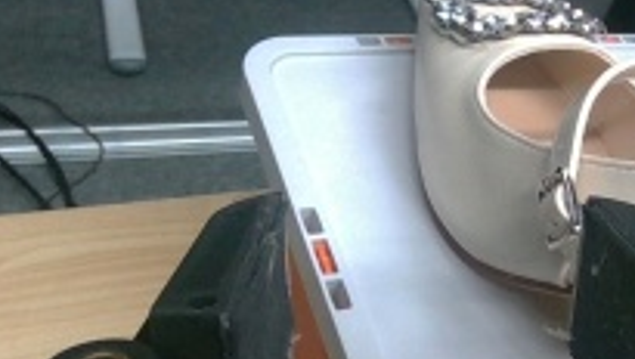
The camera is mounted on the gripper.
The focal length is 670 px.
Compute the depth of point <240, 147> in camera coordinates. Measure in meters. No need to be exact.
I'd say 1.33 m.
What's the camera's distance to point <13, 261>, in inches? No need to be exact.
Depth: 15 in.
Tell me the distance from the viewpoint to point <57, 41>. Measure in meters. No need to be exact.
Close to 1.44 m.
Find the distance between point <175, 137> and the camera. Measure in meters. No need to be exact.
Close to 1.31 m.
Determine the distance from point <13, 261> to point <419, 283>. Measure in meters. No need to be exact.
I get 0.26 m.
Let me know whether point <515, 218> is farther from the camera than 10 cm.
Yes.
